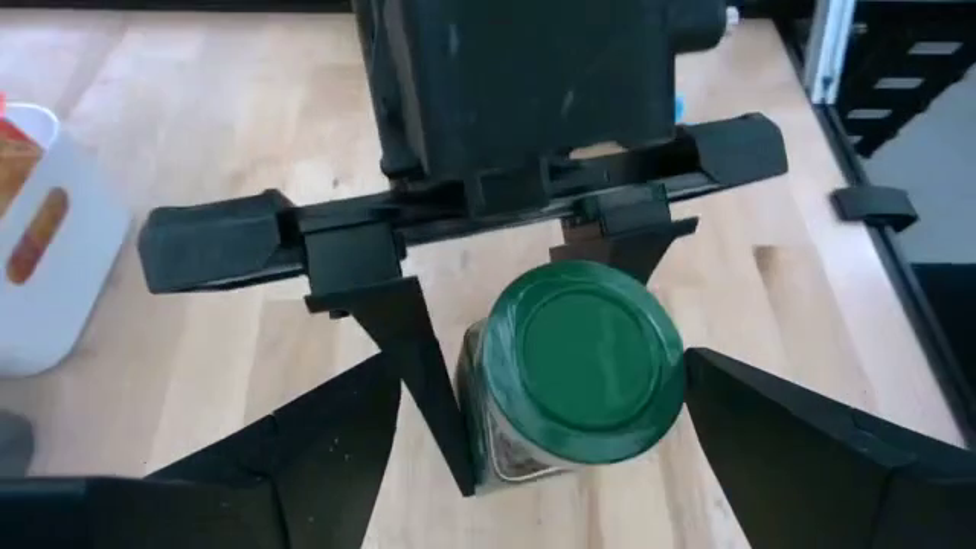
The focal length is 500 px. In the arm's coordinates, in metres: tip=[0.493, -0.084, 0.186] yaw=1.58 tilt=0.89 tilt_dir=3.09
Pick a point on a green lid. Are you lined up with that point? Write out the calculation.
Green lid: pixel (587, 359)
Where the gripper would land if it went straight down: (537, 365)
Offset right in the picture ≈ 0.009 m
Offset up in the picture ≈ -0.002 m
Picture right, in the arm's axes = (cos(yaw), sin(yaw)) = (cos(1.58), sin(1.58)) = (-0.009, 1.000)
Picture up, in the arm's axes = (-sin(yaw), cos(yaw)) = (-1.000, -0.009)
Move = offset right * picture right + offset up * picture up = 0.009 * (-0.009, 1.000) + (-0.002) * (-1.000, -0.009) = (0.002, 0.009) m
New position = tip + move = (0.493, -0.084) + (0.002, 0.009) = (0.495, -0.075) m
Distance to move = sqrt(0.002^2 + 0.009^2) = 0.009 m
Lined up (within 0.02 m)? 0.009 < 0.02, so yes
